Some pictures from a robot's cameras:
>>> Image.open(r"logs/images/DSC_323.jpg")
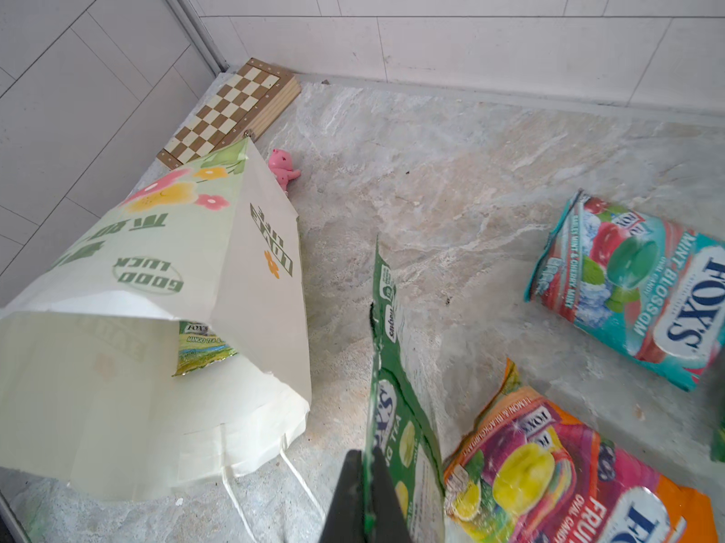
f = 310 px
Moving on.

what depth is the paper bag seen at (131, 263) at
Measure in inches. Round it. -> Looks like 6 in.
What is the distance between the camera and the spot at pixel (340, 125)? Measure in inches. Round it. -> 19 in, roughly.
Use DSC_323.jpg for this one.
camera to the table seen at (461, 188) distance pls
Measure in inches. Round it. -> It's 15 in away.
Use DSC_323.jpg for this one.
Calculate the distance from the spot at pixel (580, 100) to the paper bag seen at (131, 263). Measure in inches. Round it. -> About 20 in apart.
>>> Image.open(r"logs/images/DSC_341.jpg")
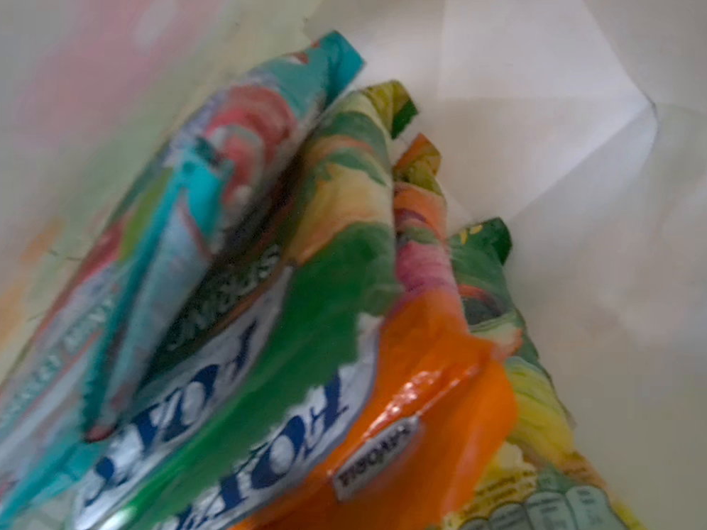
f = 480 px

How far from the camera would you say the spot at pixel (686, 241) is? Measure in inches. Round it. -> Roughly 7 in.
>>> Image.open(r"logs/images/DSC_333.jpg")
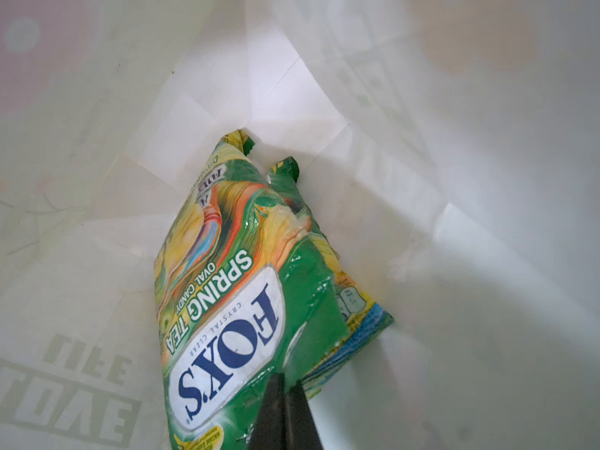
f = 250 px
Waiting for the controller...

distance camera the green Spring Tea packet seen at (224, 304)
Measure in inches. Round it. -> Estimated at 5 in.
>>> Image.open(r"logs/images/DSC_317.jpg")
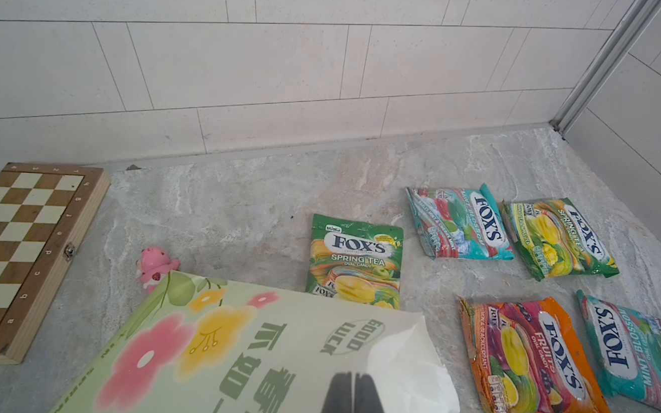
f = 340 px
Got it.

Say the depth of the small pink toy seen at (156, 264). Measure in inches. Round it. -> It's about 16 in away.
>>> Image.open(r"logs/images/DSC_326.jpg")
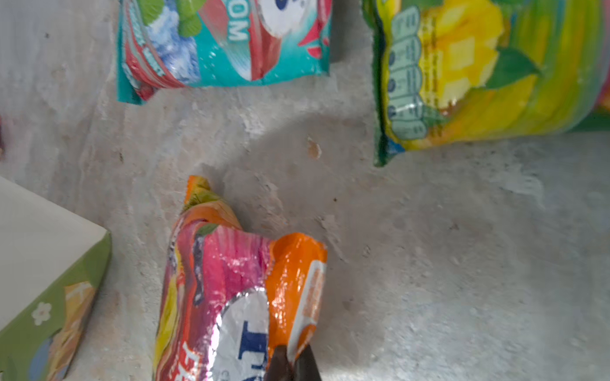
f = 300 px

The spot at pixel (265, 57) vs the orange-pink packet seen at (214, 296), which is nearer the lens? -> The orange-pink packet seen at (214, 296) is closest.
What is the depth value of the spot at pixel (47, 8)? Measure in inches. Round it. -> It's about 11 in away.
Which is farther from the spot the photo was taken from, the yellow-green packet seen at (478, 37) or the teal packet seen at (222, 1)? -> The teal packet, by depth.
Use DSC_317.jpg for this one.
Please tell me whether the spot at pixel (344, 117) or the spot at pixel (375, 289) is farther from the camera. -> The spot at pixel (344, 117), I'd say.
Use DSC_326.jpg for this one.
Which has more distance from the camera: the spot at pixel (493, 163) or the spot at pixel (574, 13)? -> Probably the spot at pixel (493, 163).
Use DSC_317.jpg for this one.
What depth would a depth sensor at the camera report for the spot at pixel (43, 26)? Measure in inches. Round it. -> The depth is 16 in.
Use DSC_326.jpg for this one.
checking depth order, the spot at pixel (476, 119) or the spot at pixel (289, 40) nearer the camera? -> the spot at pixel (476, 119)
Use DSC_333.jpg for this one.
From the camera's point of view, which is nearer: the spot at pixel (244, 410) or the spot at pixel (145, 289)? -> The spot at pixel (244, 410), by the look of it.
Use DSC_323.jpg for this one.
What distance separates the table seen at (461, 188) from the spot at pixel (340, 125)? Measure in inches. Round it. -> Around 9 in.
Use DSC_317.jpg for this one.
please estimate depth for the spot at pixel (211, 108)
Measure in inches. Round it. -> Close to 22 in.
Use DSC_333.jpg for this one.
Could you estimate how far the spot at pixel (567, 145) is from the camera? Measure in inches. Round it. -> Close to 5 in.
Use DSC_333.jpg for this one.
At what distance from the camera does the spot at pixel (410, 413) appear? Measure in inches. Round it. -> It's 6 in away.
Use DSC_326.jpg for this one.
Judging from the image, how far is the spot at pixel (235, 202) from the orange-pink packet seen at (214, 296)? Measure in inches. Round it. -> About 3 in, straight-line.
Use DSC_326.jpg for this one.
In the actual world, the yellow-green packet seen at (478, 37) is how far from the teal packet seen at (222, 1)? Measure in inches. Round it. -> Just about 5 in.
